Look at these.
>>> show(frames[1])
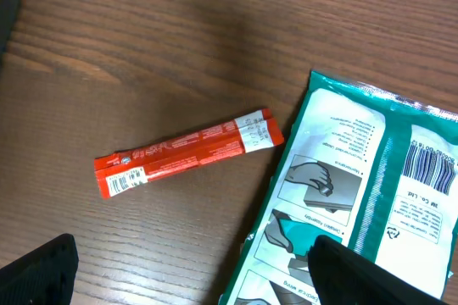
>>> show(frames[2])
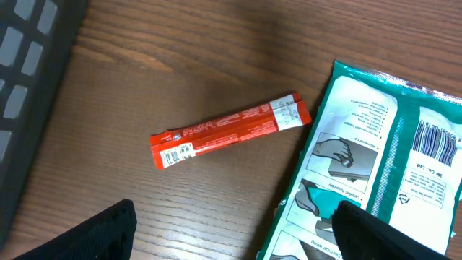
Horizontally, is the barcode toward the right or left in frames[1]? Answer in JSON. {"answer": "right"}
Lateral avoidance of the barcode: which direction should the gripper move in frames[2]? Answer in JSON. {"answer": "left"}
